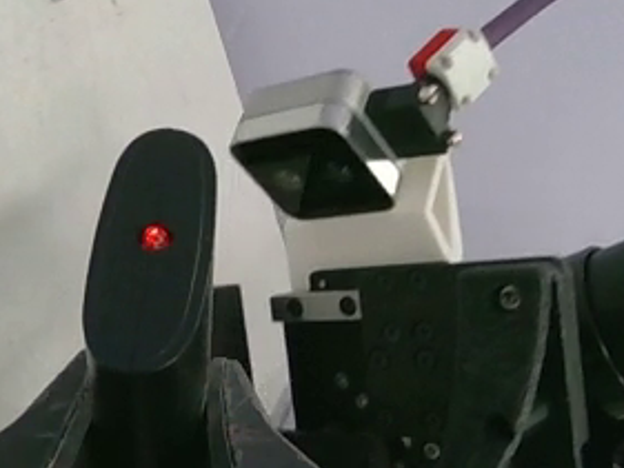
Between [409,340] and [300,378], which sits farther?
[300,378]

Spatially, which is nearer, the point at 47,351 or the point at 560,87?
the point at 47,351

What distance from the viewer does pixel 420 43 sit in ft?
2.430

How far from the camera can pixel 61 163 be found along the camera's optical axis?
17.71 inches

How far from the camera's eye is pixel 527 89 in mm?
740

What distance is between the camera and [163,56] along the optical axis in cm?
61.4

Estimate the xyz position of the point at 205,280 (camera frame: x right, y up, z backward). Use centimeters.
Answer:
(-1.3, -0.6, -10.3)

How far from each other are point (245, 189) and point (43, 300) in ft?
1.052

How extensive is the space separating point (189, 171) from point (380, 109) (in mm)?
152

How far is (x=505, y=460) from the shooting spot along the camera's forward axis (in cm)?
21.2

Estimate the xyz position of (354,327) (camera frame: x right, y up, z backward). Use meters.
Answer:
(0.012, -0.029, -0.273)

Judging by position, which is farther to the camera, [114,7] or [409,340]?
[114,7]

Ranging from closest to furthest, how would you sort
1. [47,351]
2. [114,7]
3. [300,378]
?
1. [300,378]
2. [47,351]
3. [114,7]

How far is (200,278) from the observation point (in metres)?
0.103

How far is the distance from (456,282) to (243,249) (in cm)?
44.1

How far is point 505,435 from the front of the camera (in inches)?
8.55

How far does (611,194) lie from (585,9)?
151 millimetres

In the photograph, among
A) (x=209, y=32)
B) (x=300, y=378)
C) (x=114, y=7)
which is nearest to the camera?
(x=300, y=378)

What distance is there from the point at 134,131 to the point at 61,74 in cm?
7.9

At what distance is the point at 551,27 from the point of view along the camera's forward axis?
2.364 feet

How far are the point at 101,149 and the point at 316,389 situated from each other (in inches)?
10.54

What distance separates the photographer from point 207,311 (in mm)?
106

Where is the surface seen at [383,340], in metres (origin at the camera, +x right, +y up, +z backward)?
(0.020, -0.031, -0.262)
